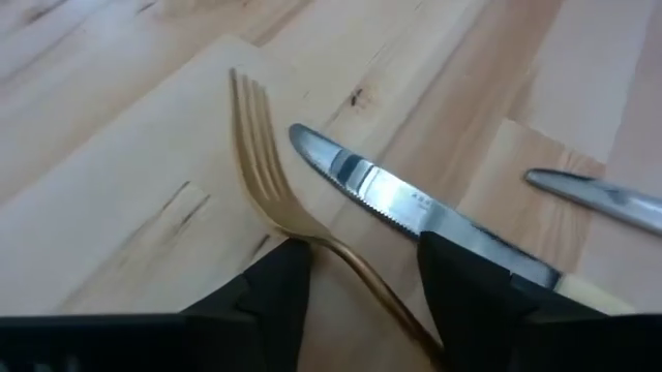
The gripper must shift which way to line up with the gold fork @ [271, 196], left or right?
left
how far to strafe and how far to raise or lower to aim at the knife @ [398, 202]
right: 1.0 centimetres / up: 1.7 centimetres
In the picture from the camera on the wrist, what's the up/down difference between the gold fork @ [271, 196] and the gripper's direction line?
up: 1.8 centimetres
